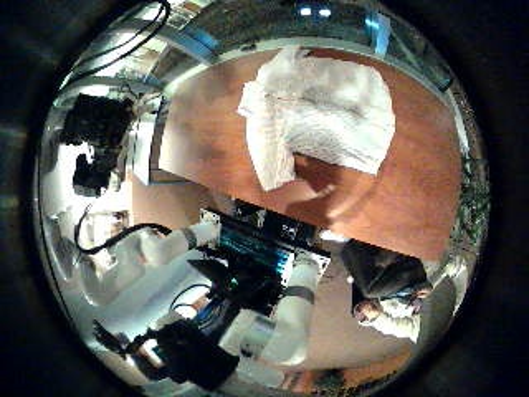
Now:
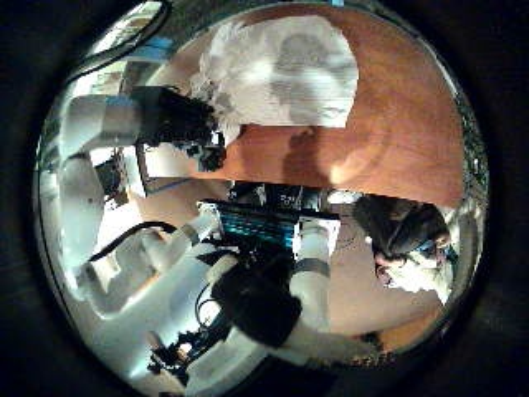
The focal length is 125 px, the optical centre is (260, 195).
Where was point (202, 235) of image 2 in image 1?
[198, 242]
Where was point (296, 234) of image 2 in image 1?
[290, 262]
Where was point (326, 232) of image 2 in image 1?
[316, 266]
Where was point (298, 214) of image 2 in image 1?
[295, 244]
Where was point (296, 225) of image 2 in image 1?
[291, 255]
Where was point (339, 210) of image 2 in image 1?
[328, 247]
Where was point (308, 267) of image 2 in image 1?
[296, 293]
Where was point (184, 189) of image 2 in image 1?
[184, 188]
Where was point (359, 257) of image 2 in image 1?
[339, 293]
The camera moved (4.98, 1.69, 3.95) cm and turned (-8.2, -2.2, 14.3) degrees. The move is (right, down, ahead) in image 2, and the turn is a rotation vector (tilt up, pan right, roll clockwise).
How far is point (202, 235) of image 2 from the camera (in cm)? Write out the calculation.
Same point in image 1: (198, 242)
Lens distortion: too large to triangulate
Depth by eye ≈ 46.5 cm
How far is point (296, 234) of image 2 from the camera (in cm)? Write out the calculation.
Same point in image 1: (290, 262)
Lens distortion: too large to triangulate
Depth by eye ≈ 40.2 cm
